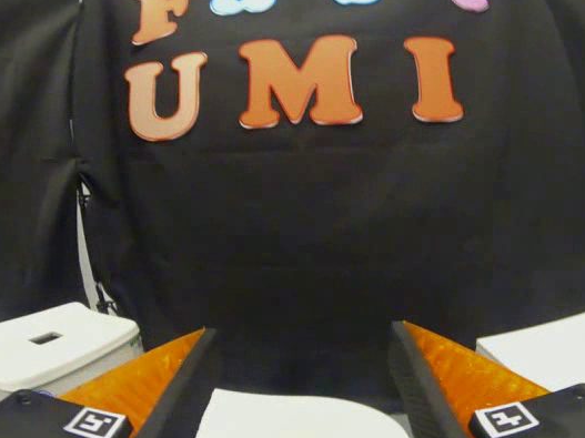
From the lens, the surface at (500,205) is about 966 mm away.
Measured from the camera, the surface at (152,92) is 1109 mm away.
The camera sees the surface at (40,321) at a depth of 521 mm.
The distance between the lens and the surface at (102,159) is 1180 mm.
The vector from the surface at (40,321) to the surface at (102,159) has a length of 837 mm.
As the crow flies, the surface at (271,70) to the surface at (500,205) is 840 mm.
The range from the camera to the surface at (296,213) is 1059 mm.
